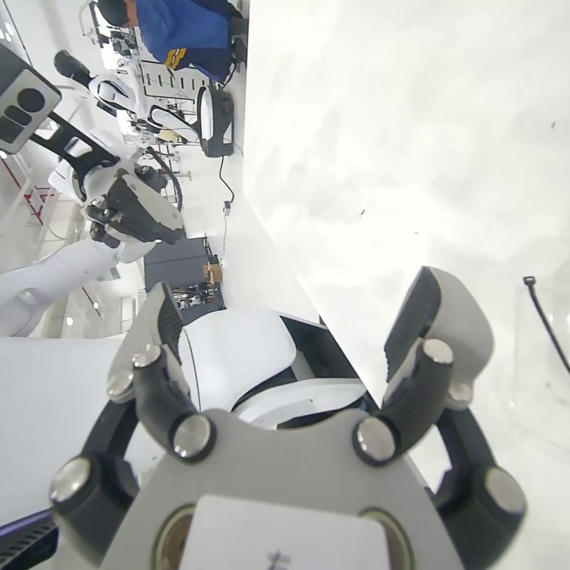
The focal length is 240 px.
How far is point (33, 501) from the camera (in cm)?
28.0
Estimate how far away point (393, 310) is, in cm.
27.6
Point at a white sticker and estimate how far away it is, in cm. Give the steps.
Location: (233, 533)
Opposite edges: (189, 532), (384, 532)
Size in pixels = 384 - 189 = 195 px
Real size ≈ 3.8 cm
Depth = focal length × real size / size in pixels = 240 × 3.8 / 195 = 4.7 cm
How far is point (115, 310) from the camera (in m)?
5.03
